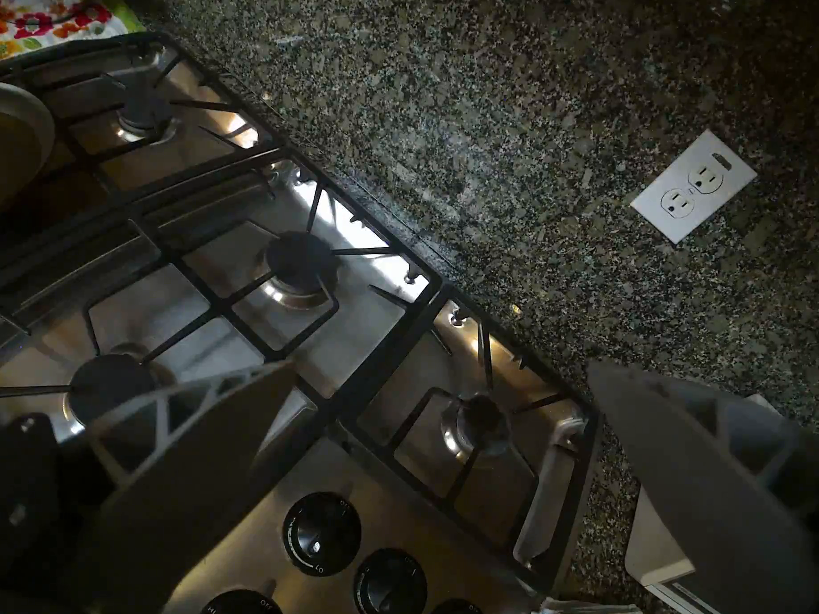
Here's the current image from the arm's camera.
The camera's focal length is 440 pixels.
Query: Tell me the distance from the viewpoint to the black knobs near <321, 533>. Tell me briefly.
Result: I'd say 340 mm.
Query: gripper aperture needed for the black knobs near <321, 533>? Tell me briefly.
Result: My estimate is 66 mm.
